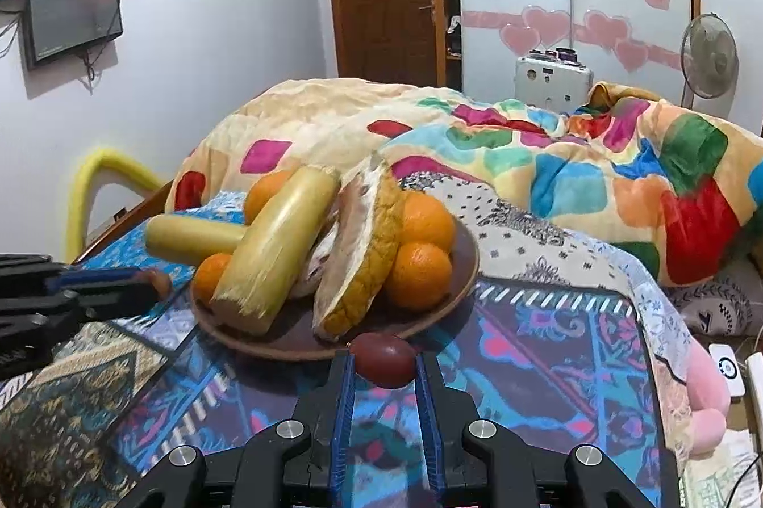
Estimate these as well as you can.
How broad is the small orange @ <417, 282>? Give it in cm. I'd put it at 3.1 centimeters.
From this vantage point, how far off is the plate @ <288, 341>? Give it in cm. 17.8 centimeters from the camera.
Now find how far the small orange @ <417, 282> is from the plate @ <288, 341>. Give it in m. Straight line: 0.074 meters.
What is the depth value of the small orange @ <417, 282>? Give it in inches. Looks like 6.8 inches.
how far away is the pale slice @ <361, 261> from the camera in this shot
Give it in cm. Close to 16.1 centimeters.
